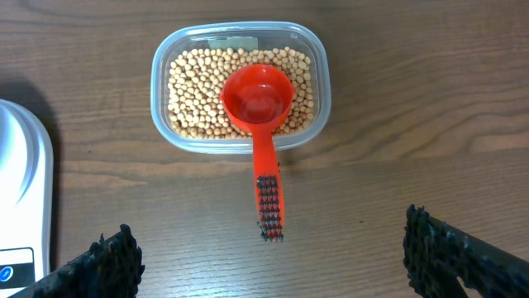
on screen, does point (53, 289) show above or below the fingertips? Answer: below
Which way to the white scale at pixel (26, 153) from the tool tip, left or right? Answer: left
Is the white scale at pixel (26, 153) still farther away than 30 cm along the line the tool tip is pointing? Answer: no
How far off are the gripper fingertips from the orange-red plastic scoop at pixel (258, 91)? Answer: 19.5 cm
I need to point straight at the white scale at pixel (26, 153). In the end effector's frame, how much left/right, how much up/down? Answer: left by 23.8 cm, down by 4.5 cm
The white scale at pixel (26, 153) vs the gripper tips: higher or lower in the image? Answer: higher
